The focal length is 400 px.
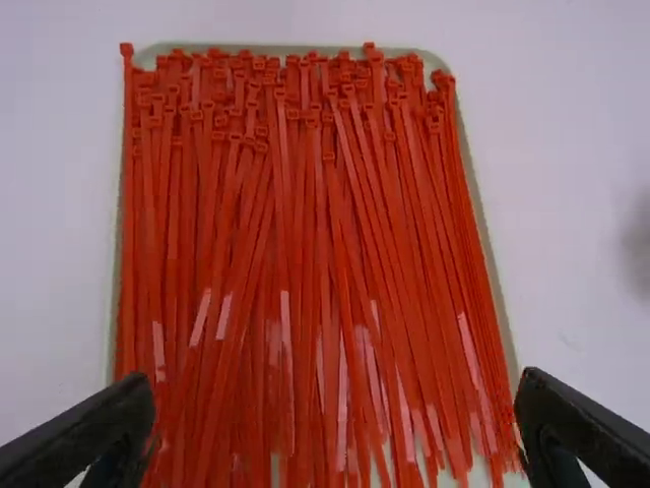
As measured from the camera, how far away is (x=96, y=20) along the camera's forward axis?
1.036 ft

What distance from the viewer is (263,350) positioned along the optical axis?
0.818 ft

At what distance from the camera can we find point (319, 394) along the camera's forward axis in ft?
0.82

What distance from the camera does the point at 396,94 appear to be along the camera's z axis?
32.0cm

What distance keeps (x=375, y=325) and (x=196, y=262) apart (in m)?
0.13

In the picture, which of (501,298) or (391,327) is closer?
(391,327)

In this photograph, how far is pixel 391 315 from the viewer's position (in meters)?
0.27

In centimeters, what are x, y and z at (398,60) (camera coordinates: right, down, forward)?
(5.5, -15.9, 33.5)

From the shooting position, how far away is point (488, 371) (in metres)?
0.27

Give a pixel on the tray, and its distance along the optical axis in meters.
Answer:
[426, 53], 0.343 meters

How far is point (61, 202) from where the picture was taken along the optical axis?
0.27 m

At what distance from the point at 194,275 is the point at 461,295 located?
0.609 feet

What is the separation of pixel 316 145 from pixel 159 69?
0.14 metres

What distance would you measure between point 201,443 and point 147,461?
0.099 ft

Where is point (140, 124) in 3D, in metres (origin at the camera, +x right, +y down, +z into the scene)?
(-0.138, -0.088, 0.282)

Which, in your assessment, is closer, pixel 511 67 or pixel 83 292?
pixel 83 292

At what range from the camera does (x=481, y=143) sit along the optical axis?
334mm

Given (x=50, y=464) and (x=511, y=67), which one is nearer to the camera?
(x=50, y=464)
